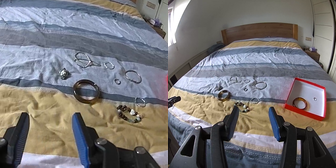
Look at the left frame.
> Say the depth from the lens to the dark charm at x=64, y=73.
39.7 centimeters
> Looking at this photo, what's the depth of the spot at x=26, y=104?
29.6 centimeters
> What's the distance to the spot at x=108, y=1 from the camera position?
133.3 centimeters
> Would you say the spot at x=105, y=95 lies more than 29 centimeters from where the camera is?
yes
